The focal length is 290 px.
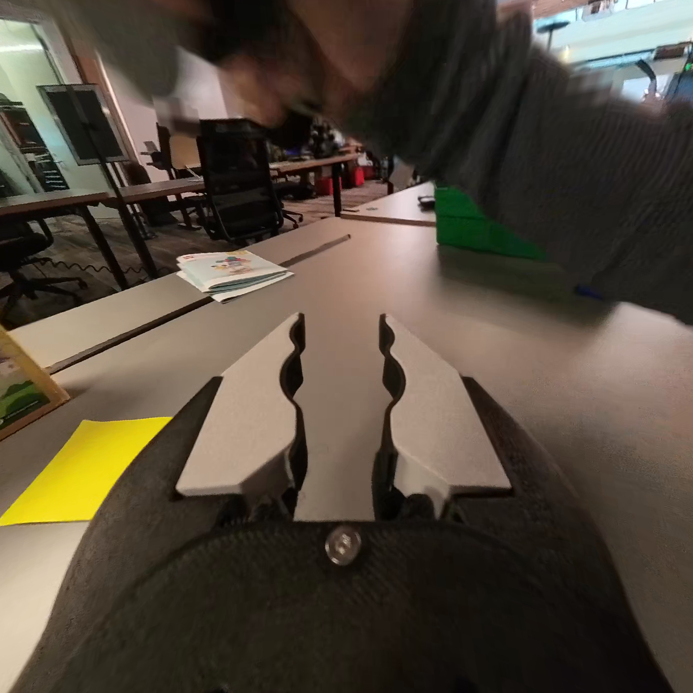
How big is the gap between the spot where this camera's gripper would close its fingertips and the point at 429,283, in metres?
0.280

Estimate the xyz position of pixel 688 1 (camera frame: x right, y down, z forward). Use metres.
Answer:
(4.628, -4.662, 3.934)

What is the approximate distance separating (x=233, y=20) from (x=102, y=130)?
204.2 centimetres

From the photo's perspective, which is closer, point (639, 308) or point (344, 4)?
point (344, 4)

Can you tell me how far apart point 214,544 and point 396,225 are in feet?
2.313

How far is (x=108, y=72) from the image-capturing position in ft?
13.739

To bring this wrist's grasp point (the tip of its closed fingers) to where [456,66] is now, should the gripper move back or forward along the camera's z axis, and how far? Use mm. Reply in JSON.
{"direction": "back", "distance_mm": 29}

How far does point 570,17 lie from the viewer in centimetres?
454.8

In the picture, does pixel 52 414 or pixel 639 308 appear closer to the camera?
pixel 52 414

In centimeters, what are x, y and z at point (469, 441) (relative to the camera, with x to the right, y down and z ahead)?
(3.1, 2.4, 7.3)

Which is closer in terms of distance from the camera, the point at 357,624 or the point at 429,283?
the point at 357,624

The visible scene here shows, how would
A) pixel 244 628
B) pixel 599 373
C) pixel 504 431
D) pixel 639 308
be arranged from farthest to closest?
pixel 639 308 → pixel 599 373 → pixel 504 431 → pixel 244 628

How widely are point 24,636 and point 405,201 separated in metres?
0.948

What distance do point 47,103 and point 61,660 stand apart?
2.204 metres

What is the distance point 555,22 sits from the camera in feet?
15.073

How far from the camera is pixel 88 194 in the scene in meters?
1.615

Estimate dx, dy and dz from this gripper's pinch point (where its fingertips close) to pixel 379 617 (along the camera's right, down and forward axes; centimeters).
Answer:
(0.5, 5.5, -11.0)

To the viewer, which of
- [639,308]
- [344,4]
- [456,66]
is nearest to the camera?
[344,4]

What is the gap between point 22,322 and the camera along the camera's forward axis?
1.956 metres

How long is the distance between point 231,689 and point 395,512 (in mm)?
141

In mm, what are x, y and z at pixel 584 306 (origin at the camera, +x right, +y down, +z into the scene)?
(262, -44, 319)

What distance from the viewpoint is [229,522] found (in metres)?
0.059

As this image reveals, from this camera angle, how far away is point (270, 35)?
106 millimetres

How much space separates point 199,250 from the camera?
10.166 feet

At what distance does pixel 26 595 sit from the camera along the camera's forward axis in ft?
0.475

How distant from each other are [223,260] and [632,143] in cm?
50.9

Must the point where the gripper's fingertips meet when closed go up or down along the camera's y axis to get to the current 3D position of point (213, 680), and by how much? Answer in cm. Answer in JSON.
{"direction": "down", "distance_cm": 5.8}
